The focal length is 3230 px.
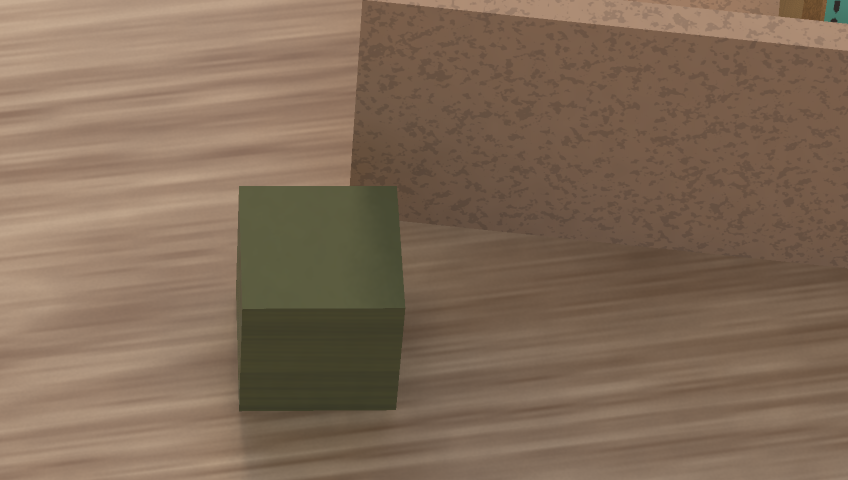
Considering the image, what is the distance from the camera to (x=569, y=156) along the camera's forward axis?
2.539ft

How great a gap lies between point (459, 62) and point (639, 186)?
0.193 ft

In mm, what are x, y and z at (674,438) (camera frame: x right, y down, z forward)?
(59, 47, 758)

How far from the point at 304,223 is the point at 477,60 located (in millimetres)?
56

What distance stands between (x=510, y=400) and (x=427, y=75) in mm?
79

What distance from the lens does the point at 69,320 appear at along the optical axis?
770mm

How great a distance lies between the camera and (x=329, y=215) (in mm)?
746

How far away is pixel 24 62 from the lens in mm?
824

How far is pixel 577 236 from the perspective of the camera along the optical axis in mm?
796

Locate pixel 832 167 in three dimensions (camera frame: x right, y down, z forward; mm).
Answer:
(97, -17, 769)

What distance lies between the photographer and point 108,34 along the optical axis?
0.832 m

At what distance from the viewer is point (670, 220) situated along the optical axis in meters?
0.788

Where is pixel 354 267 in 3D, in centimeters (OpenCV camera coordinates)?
(-1.6, 0.6, 73.7)

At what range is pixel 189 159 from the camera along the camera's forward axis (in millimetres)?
806

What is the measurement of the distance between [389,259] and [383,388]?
0.107 feet

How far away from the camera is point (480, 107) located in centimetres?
76.4

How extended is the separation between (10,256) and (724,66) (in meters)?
0.179

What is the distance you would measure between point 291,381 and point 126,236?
6.7 centimetres
